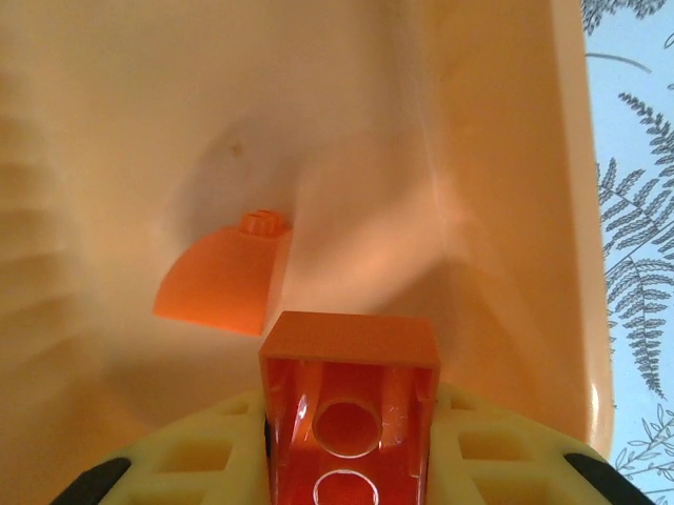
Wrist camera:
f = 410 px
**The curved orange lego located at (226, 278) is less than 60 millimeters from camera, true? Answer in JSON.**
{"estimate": false}

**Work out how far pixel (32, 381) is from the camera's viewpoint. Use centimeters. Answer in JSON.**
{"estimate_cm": 12.4}

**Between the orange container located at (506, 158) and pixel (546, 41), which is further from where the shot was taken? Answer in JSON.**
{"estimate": "orange container located at (506, 158)"}

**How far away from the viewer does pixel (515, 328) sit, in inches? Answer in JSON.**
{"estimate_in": 4.5}

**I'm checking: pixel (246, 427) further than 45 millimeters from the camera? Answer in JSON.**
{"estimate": true}

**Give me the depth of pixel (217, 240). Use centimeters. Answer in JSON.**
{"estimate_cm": 11.8}

